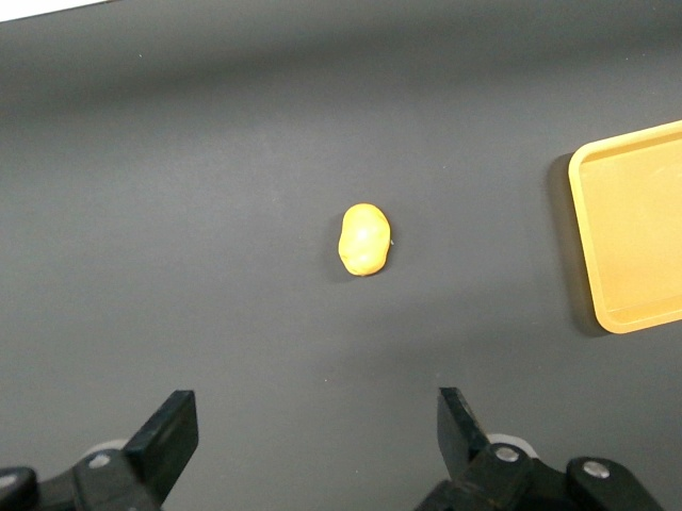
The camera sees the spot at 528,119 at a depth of 56.0 cm.
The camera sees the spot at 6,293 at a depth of 56.2 cm.
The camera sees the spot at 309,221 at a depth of 56.5 cm.
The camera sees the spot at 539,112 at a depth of 55.9 cm.
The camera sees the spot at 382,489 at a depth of 59.6 cm.
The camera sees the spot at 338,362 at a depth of 58.0 cm.
